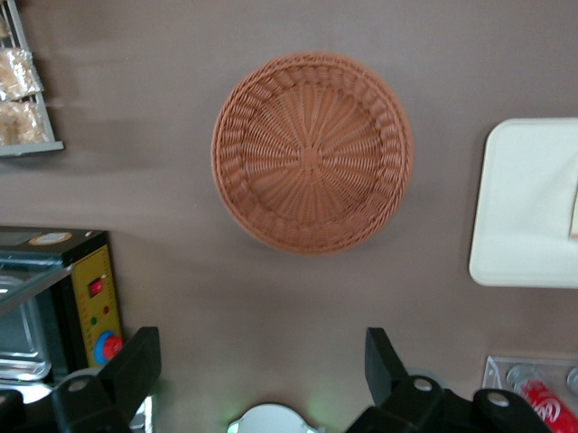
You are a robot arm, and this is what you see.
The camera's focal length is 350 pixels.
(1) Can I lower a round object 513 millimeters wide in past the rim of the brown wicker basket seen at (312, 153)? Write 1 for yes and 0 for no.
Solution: 0
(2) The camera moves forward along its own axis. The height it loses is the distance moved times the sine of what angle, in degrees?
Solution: 72
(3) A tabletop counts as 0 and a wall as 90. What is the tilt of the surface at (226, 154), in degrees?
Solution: 58
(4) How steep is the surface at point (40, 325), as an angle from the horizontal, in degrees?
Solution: 14
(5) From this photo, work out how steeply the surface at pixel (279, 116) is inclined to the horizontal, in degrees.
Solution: 1
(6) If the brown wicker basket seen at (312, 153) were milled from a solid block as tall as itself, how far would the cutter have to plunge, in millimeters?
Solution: 44
